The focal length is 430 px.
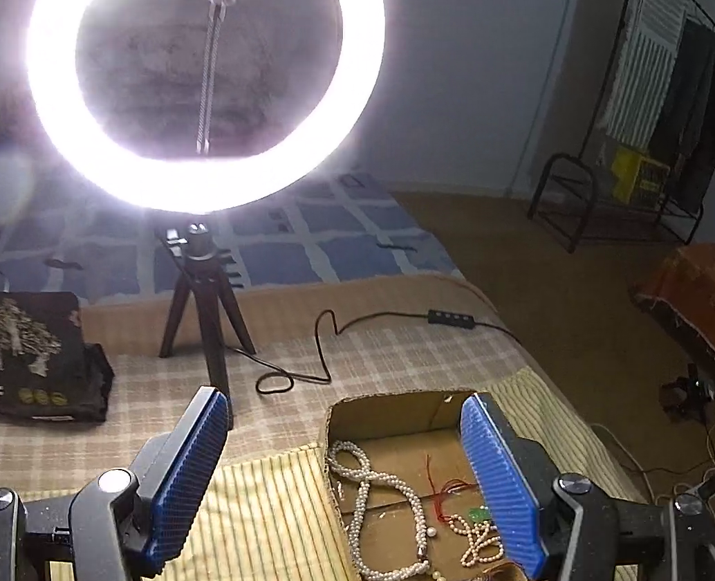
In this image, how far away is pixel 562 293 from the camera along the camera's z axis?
4.891 ft

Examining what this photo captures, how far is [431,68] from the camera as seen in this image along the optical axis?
64.33 inches

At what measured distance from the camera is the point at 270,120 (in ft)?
0.979

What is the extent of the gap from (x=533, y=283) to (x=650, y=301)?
0.563 metres

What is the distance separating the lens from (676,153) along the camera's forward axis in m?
1.790

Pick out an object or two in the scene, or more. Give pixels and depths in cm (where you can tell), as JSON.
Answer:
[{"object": "dark printed bag", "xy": [1, 356], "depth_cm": 29.6}, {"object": "green pendant", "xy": [479, 514]}, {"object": "glaring ring light", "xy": [205, 52]}, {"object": "shallow cardboard box", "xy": [340, 515]}, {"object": "long pearl necklace", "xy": [375, 515]}]

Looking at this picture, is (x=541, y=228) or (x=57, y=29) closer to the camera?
(x=57, y=29)

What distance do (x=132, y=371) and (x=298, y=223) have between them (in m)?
0.472

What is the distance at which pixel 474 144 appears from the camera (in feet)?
6.394

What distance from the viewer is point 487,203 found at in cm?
207.2

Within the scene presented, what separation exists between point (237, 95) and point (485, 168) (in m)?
1.991

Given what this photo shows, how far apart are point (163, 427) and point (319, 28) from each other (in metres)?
0.389

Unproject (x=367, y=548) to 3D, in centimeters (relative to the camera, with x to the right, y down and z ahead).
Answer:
(1.1, 22.4, 32.2)

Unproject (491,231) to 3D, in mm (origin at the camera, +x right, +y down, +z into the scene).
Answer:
(591, -259, 1808)

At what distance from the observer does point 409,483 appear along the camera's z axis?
1.249 feet

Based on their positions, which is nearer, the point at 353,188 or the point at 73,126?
the point at 73,126

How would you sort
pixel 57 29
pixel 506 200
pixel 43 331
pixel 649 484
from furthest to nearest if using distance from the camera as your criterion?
pixel 506 200 > pixel 649 484 > pixel 43 331 > pixel 57 29

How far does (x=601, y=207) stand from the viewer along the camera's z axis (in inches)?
96.92
